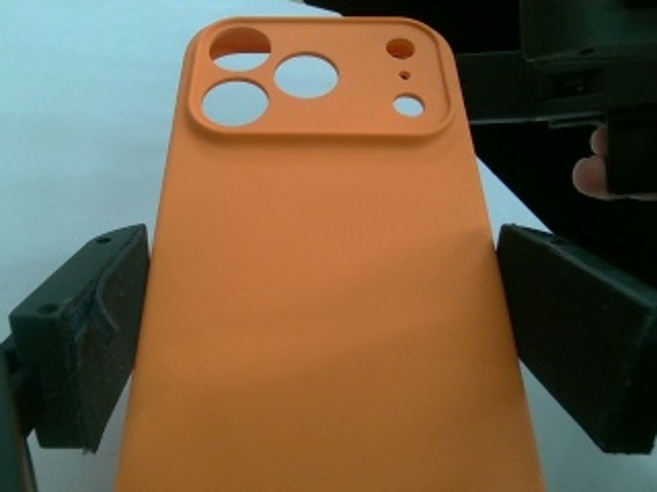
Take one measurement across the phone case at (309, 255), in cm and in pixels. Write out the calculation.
Real size ≈ 6.6 cm
Endpoints: (152, 255), (493, 255)
Size in the image = 493 − 152 = 341 px
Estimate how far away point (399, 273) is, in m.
0.085
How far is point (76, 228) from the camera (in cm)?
16.3
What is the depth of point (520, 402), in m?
0.078
